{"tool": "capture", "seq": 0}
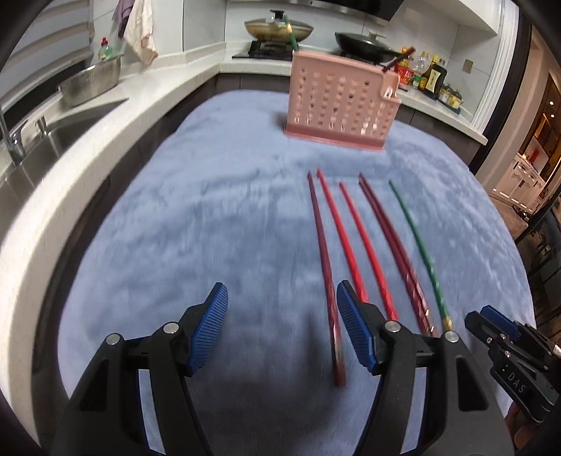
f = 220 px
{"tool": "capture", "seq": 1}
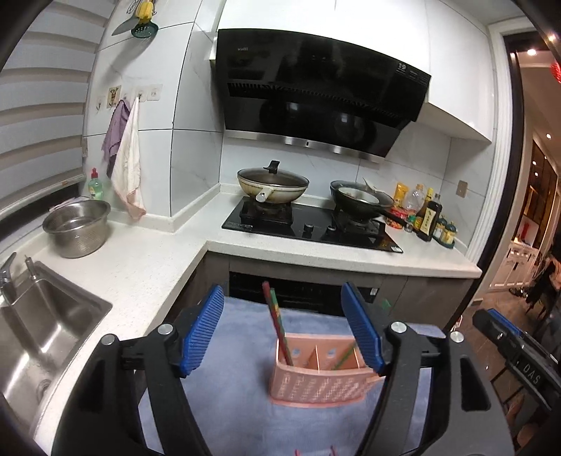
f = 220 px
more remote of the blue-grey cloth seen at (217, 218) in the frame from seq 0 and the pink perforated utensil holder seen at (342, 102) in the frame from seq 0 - the pink perforated utensil holder
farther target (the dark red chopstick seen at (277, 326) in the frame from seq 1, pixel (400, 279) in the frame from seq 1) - pixel (400, 279) in the frame from seq 1
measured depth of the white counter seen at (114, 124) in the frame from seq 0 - 25.2 centimetres
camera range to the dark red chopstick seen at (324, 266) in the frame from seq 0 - 19.0 centimetres
